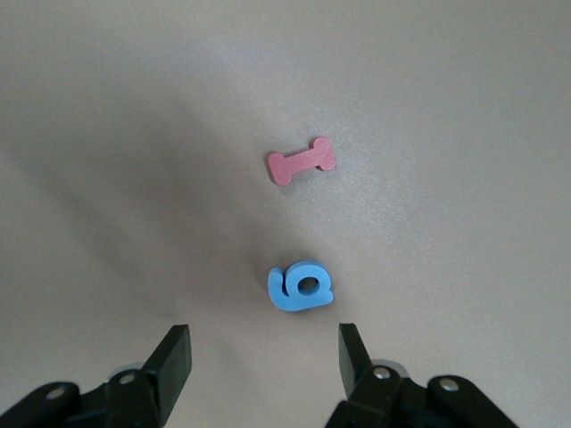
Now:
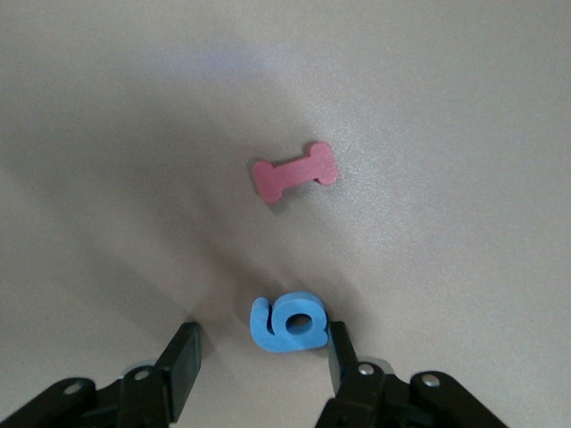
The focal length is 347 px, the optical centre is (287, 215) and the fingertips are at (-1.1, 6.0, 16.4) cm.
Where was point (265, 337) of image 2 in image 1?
[281, 299]
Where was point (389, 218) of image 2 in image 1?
[377, 198]
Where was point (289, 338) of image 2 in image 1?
[301, 298]
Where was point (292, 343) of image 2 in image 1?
[303, 302]
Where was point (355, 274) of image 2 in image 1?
[352, 244]
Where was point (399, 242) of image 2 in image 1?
[387, 219]
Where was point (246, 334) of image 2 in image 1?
[264, 297]
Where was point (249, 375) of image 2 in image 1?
[264, 331]
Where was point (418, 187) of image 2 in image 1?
[401, 173]
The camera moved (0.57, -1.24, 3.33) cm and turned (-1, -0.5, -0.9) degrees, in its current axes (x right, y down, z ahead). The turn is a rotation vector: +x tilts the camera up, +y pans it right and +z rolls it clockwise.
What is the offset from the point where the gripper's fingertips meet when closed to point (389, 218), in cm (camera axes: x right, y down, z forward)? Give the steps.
Match in image 1: (377, 198)
Lens distortion: small
With the camera's turn undone = (377, 198) rotated by (1, 0.5, 0.9) degrees = (381, 193)
Disparity in y = 193 − 218 = -25 px
Pixels from centre = 193 − 215 = -22 px
Depth = (focal length × move down − pixels from centre × move ahead) ÷ disparity = (347 × (-1.24) − (-22) × 3.33) ÷ (-25) = (-430.28 − (-73.26)) ÷ (-25) = -357.02 ÷ (-25) = 14.3 cm
Right of the camera = (x − centre x) × depth ÷ focal length = (389 − 287) × 14.3 ÷ 347 = 4.2 cm
Down from the camera = (y − centre y) × depth ÷ focal length = (218 − 215) × 14.3 ÷ 347 = 0.1 cm
Offset = (right, down, depth) − fingertips = (4.2, 0.1, 14.3) − (-1.1, 6.0, 16.4) = (5.3, -5.9, -2.1) cm
Between the fingers? no
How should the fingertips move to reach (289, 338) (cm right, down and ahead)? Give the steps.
Match in image 1: (301, 298)
Lens distortion: small
With the camera's turn undone = (301, 298) rotated by (1, 0.5, 0.9) degrees = (303, 292)
Disparity in y = 292 − 338 = -46 px
Pixels from centre = 292 − 215 = 77 px
Depth = (focal length × move down − pixels from centre × move ahead) ÷ disparity = (347 × (-1.24) − 77 × 3.33) ÷ (-46) = (-430.28 − 256.41) ÷ (-46) = -686.69 ÷ (-46) = 14.9 cm
Right of the camera = (x − centre x) × depth ÷ focal length = (289 − 287) × 14.9 ÷ 347 = 0.1 cm
Down from the camera = (y − centre y) × depth ÷ focal length = (338 − 215) × 14.9 ÷ 347 = 5.3 cm
Offset = (right, down, depth) − fingertips = (0.1, 5.3, 14.9) − (-1.1, 6.0, 16.4) = (1.2, -0.7, -1.5) cm
Between the fingers? yes
